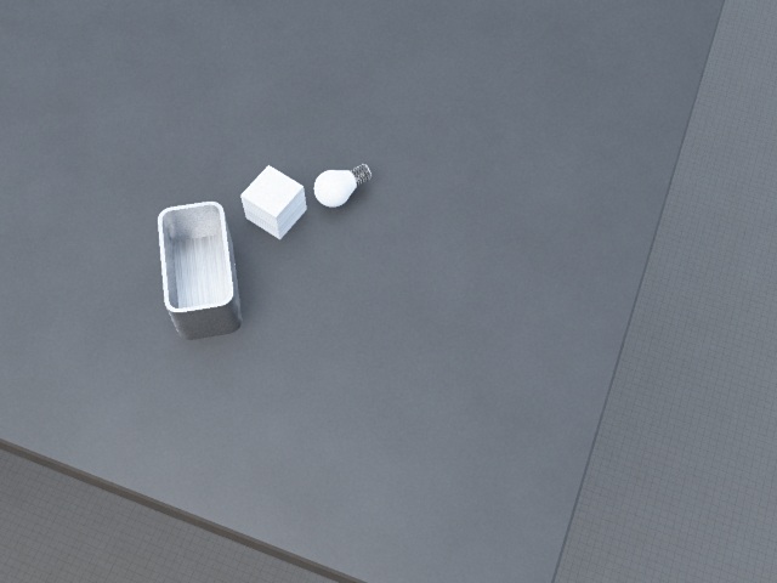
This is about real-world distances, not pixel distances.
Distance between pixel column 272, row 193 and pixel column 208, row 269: 0.072 m
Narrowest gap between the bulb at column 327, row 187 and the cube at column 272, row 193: 0.009 m
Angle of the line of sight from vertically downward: 28°
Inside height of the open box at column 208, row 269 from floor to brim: 0.041 m
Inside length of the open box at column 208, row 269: 0.078 m
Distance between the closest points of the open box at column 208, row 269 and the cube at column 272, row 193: 0.020 m
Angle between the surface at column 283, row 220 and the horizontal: 90°
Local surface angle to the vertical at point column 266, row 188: 90°
